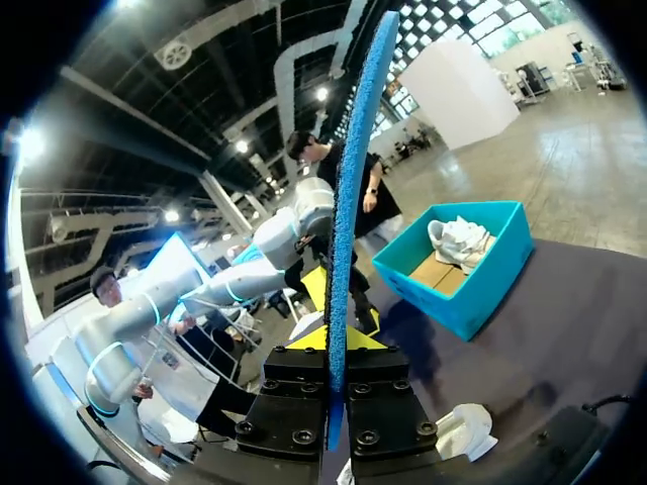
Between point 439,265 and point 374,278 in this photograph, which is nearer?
point 439,265

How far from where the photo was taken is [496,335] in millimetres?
301

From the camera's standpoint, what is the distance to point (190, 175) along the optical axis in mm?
5240

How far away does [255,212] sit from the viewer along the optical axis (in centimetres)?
728.5

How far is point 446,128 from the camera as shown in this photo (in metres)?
4.596

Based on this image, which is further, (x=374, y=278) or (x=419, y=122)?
(x=419, y=122)

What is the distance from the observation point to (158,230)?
5.142 meters

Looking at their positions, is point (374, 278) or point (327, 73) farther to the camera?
point (327, 73)

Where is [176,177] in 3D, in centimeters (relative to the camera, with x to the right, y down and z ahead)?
(-491.0, -216.7, 483.7)

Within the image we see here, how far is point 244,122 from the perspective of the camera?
16.957 ft

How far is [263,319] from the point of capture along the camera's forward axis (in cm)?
409.0

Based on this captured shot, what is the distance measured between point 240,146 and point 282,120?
1.621 metres

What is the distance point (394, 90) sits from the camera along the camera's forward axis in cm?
541.1

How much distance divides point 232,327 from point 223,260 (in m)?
1.875

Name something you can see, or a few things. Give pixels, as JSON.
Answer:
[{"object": "insole", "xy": [354, 203]}]

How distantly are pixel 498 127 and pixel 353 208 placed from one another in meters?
5.974

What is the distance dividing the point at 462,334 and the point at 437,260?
32.4 centimetres

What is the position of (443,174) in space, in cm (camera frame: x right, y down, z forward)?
(228.9, -161.1, 402.0)
